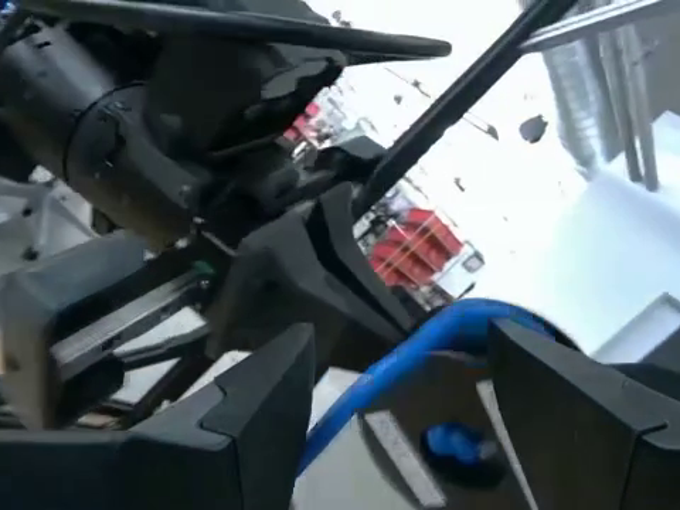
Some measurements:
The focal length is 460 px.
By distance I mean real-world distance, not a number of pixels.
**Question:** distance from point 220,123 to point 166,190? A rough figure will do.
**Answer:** 0.03 m.

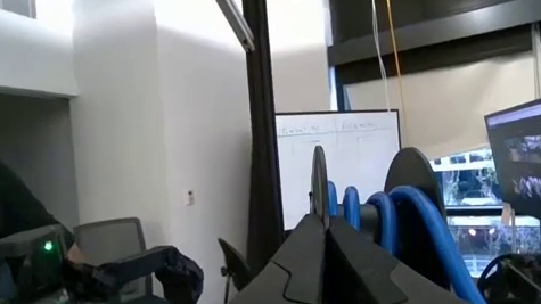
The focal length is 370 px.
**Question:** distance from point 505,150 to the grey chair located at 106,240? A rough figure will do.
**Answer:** 2.43 m.

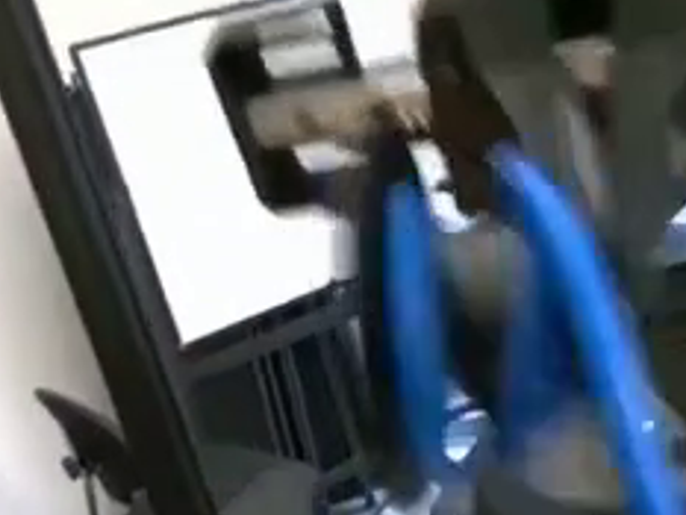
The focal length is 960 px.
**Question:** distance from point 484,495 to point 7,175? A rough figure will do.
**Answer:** 3.17 m.

